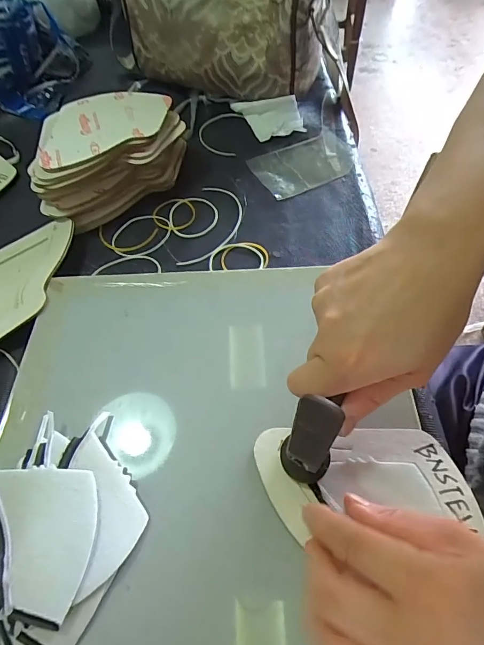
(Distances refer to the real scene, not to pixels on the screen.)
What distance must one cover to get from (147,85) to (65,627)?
1.914 ft

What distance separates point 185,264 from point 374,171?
143.3cm

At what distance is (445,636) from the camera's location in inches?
5.90

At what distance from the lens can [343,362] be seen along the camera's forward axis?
19.7cm

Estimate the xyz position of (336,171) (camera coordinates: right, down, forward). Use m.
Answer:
(0.106, -0.169, 0.432)

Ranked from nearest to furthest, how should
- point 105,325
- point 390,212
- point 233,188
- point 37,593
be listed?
point 37,593 → point 105,325 → point 233,188 → point 390,212

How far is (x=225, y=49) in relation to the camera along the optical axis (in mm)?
442

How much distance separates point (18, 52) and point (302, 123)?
1.235ft

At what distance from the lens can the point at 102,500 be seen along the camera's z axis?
231 mm

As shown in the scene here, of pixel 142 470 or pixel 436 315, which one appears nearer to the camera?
pixel 436 315

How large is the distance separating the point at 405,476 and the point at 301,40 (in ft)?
1.440

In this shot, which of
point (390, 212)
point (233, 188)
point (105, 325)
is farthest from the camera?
point (390, 212)

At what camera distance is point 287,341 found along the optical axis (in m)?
0.294

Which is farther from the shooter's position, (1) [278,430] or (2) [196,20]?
(2) [196,20]

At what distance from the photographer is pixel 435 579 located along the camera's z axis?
0.158 metres

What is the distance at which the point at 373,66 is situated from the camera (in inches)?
84.20

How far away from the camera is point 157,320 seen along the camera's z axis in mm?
312

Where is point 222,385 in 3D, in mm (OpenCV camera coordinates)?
(-14, 45, 276)

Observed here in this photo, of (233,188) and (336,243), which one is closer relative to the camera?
(336,243)

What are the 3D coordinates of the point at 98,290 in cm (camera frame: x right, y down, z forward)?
(-12.5, -2.8, 33.6)

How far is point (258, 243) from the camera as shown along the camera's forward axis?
378mm

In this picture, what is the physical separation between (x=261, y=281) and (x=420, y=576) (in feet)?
0.740

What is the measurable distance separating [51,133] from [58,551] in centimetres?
37.1
